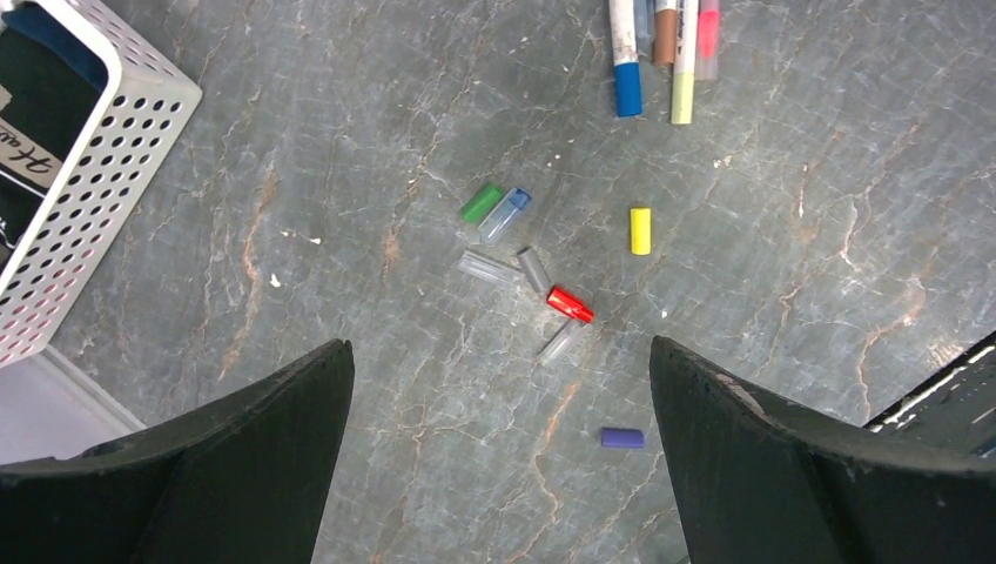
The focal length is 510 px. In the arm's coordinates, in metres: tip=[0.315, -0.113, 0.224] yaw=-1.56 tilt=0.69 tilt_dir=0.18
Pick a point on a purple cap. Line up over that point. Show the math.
Purple cap: pixel (617, 437)
Where the gripper would land: (544, 249)
Gap right in the picture ≈ 0.055 m
Gap up in the picture ≈ -0.139 m
Picture right, in the arm's axes = (cos(yaw), sin(yaw)) = (cos(-1.56), sin(-1.56)) = (0.011, -1.000)
Picture up, in the arm's axes = (-sin(yaw), cos(yaw)) = (1.000, 0.011)
Move = gap right × picture right + gap up × picture up = 0.055 × (0.011, -1.000) + (-0.139) × (1.000, 0.011) = (-0.138, -0.057) m
New position = tip + move = (0.315, -0.113) + (-0.138, -0.057) = (0.177, -0.170) m
Length of the move = √((-0.138)² + (-0.057)²) = 0.149 m
Lined up before the move (within 0.02 m)? 0.149 ≥ 0.02, so no
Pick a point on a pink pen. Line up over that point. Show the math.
Pink pen: pixel (707, 65)
Where the gripper would land: (544, 249)
Gap right in the picture ≈ 0.101 m
Gap up in the picture ≈ 0.119 m
Picture right, in the arm's axes = (cos(yaw), sin(yaw)) = (cos(-1.56), sin(-1.56)) = (0.011, -1.000)
Picture up, in the arm's axes = (-sin(yaw), cos(yaw)) = (1.000, 0.011)
Move = gap right × picture right + gap up × picture up = 0.101 × (0.011, -1.000) + 0.119 × (1.000, 0.011) = (0.120, -0.100) m
New position = tip + move = (0.315, -0.113) + (0.120, -0.100) = (0.435, -0.213) m
Length of the move = √(0.120² + (-0.100)²) = 0.156 m
Lined up before the move (within 0.02 m)? 0.156 ≥ 0.02, so no
